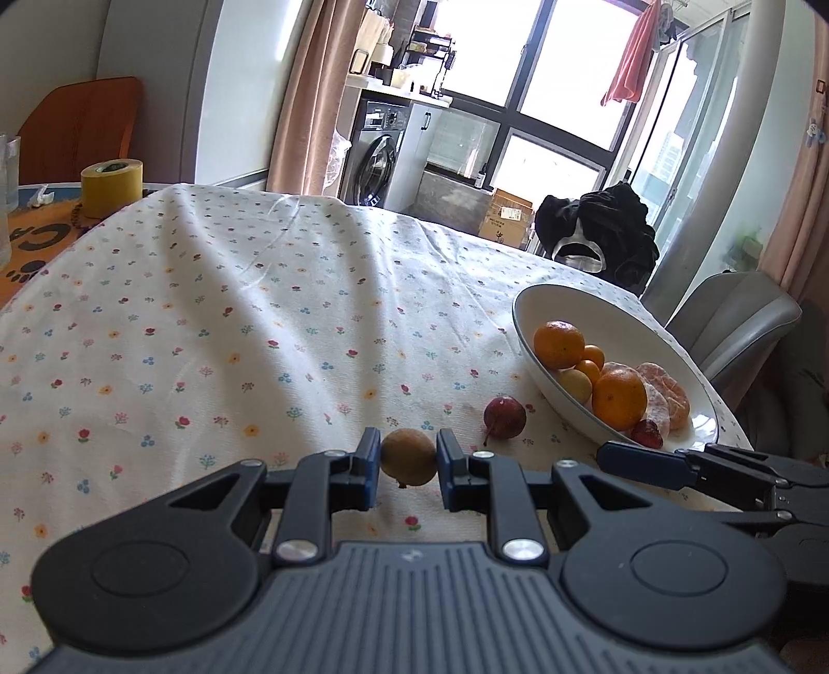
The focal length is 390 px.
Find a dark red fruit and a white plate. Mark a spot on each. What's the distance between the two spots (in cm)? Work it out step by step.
Dark red fruit: at (505, 417), depth ≈ 21.0 cm
White plate: at (626, 340), depth ≈ 33.7 cm
Difference in the image plane ≈ 16.5 cm
Depth difference = 33.7 - 21.0 = 12.7 cm
Straight-line distance = sqrt(difference in the image plane^2 + depth difference^2) = sqrt(16.5^2 + 12.7^2) = 20.8 cm
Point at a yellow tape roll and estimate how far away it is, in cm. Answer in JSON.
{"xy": [110, 185], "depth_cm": 29.3}
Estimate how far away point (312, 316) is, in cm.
26.7
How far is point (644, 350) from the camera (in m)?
0.329
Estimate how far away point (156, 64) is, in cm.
59.3
